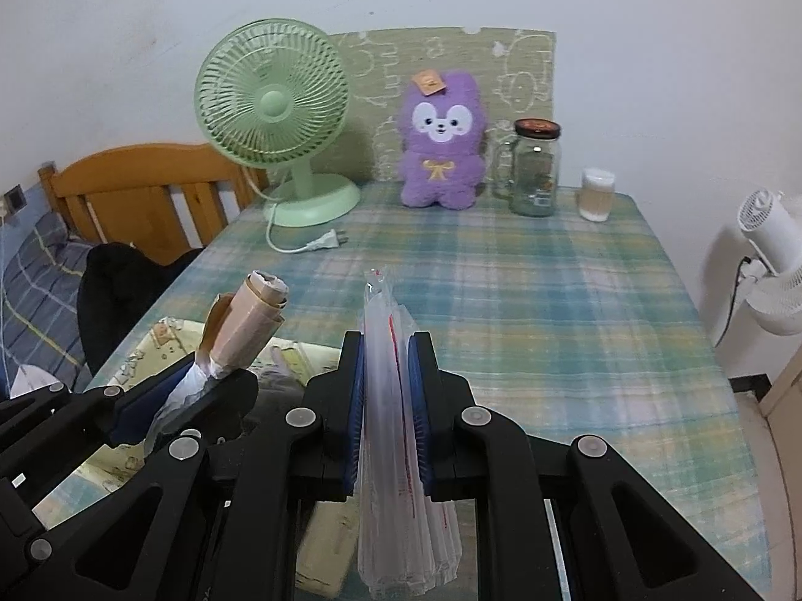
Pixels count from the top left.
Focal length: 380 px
Q1. In a swap of the purple plush bear and the green desk fan, is the purple plush bear's trip across the image toward the right or left?
A1. left

Q2. To move the view from the green desk fan over to the purple plush bear, should the frame pan left or right?
A2. right

Q3. Moving the wooden headboard near (120,185) which way, right or left, would make it less off-centre in the picture?
A3. right

